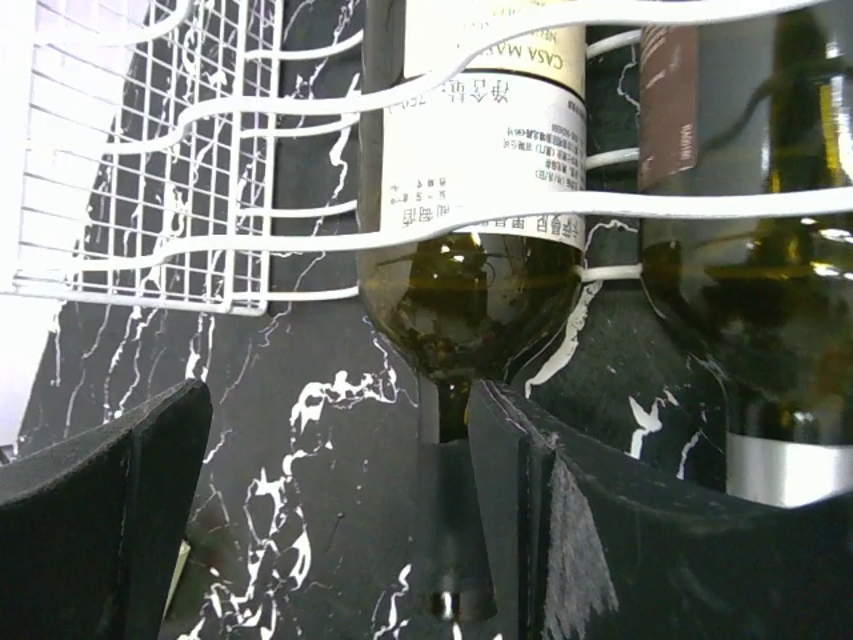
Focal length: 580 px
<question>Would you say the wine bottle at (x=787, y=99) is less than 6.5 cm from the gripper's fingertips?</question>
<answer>No.</answer>
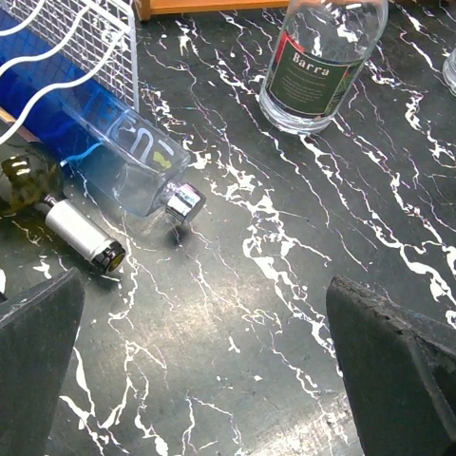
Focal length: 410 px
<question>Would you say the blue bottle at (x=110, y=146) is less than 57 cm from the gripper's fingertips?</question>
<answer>Yes.</answer>
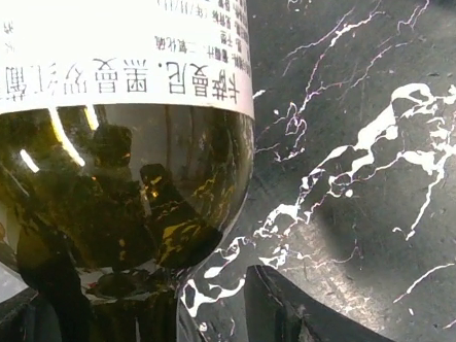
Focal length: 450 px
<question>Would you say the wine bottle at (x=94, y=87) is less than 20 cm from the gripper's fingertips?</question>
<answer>Yes.</answer>
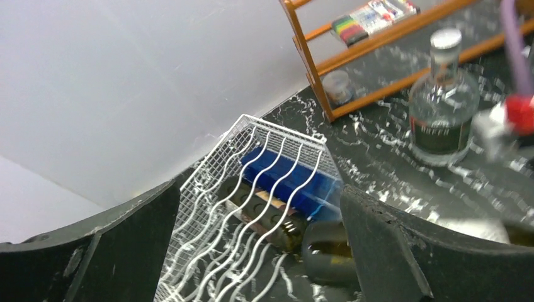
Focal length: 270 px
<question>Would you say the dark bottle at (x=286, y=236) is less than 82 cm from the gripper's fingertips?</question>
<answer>Yes.</answer>
